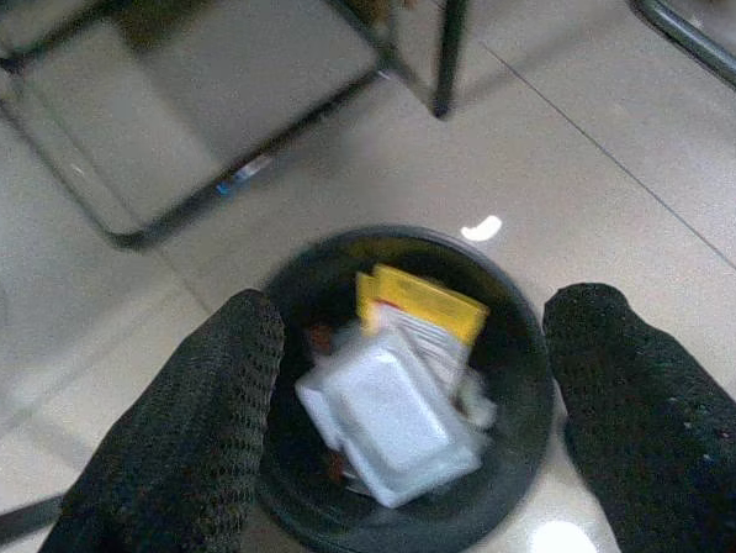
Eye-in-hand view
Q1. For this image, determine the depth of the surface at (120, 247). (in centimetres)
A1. 65.3 cm.

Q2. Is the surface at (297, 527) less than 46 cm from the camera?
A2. Yes.

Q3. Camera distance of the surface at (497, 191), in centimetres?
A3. 69.3 cm.

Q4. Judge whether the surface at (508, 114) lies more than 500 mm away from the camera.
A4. Yes.

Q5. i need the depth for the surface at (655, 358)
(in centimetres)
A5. 6.9 cm.

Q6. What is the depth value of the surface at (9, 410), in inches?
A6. 25.0 in.

